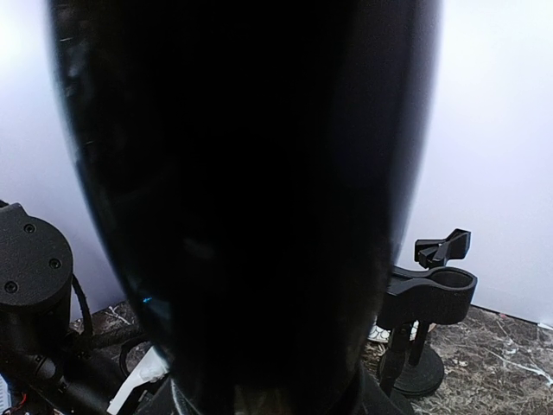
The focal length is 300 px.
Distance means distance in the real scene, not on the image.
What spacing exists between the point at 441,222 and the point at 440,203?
4.1 cm

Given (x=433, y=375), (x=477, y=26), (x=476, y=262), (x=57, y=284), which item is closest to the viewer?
(x=57, y=284)

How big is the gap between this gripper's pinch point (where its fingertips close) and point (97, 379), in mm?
123

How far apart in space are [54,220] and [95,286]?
19.1 cm

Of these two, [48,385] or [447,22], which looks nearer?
[48,385]

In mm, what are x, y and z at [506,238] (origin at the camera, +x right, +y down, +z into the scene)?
(459, 58, 442)

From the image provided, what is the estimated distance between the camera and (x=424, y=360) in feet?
1.229

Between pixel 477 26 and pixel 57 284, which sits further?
pixel 477 26

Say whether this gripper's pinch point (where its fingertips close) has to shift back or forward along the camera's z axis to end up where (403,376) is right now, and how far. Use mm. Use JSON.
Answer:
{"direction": "back", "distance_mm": 26}

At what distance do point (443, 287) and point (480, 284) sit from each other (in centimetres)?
41.6

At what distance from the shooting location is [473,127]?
1.470 ft

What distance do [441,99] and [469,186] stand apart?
0.576ft

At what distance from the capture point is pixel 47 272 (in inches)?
4.29

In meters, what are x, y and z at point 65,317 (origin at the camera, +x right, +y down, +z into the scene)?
(-0.106, 0.057, 0.122)

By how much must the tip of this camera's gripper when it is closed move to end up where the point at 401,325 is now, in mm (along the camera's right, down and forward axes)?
(121, 55, 144)

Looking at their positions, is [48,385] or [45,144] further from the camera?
[45,144]

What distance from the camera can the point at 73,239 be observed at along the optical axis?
57.6cm

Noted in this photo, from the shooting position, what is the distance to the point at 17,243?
108mm

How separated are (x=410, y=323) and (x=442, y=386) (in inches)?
8.85

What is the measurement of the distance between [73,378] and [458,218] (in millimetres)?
635

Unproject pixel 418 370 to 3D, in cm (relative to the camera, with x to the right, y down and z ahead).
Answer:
(22.3, 24.1, 35.6)

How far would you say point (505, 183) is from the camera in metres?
0.427

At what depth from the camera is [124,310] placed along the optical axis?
1.945 ft

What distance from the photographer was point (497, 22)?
34.4 centimetres

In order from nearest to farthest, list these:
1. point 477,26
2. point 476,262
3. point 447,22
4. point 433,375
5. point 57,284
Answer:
point 57,284 < point 433,375 < point 477,26 < point 447,22 < point 476,262

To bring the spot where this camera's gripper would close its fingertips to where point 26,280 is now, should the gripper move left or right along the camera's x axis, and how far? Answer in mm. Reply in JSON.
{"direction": "left", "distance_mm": 109}

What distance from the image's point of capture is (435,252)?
0.985ft
